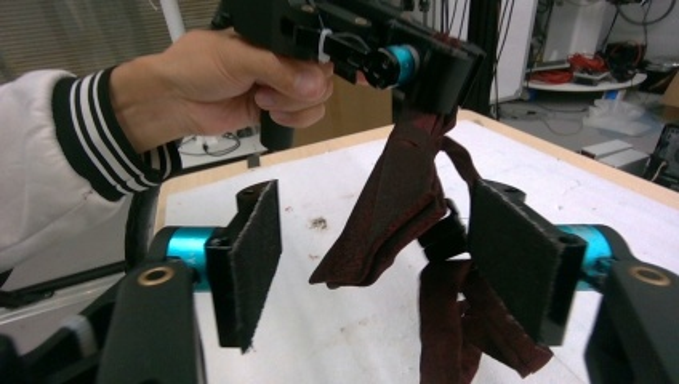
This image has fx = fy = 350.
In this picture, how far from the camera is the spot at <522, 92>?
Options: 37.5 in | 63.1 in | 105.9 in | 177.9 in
105.9 in
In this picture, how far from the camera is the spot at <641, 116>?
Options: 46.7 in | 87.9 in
87.9 in
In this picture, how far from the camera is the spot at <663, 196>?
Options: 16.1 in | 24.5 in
16.1 in
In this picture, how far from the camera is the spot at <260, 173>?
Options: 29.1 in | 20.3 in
20.3 in
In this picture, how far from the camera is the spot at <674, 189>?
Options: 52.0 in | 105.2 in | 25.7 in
52.0 in
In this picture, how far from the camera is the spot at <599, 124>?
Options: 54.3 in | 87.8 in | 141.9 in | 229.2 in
87.8 in
